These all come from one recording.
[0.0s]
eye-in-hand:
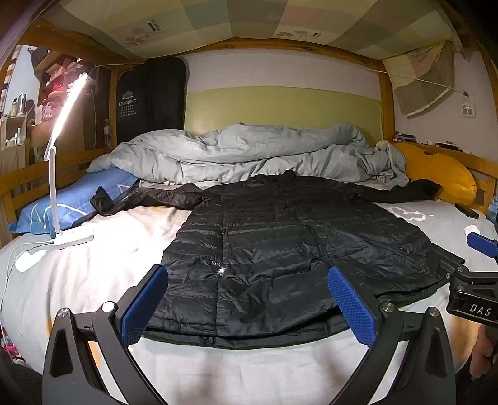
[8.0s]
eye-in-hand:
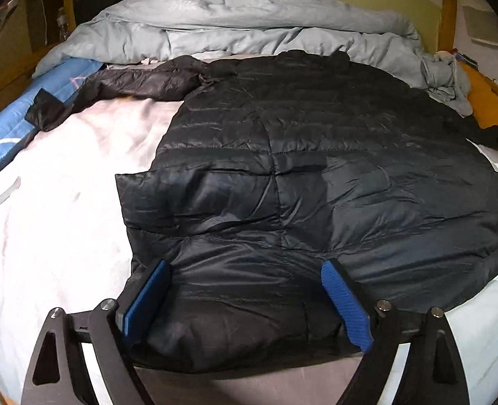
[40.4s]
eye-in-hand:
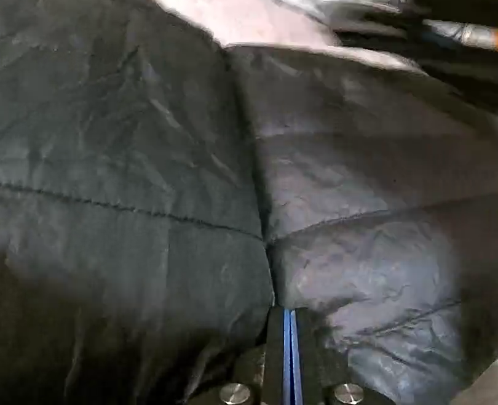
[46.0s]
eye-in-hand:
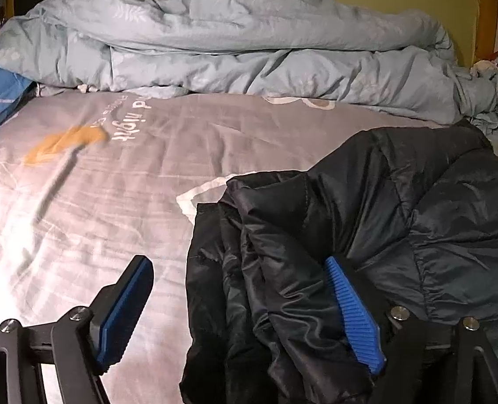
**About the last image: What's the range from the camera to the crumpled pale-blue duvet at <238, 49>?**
Estimated at 0.483 metres.

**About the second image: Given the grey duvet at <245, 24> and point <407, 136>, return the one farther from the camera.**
The grey duvet at <245, 24>.

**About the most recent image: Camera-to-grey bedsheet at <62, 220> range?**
0.212 metres.

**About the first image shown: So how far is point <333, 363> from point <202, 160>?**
It's about 0.845 metres.

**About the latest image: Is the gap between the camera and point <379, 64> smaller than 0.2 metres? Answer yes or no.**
no

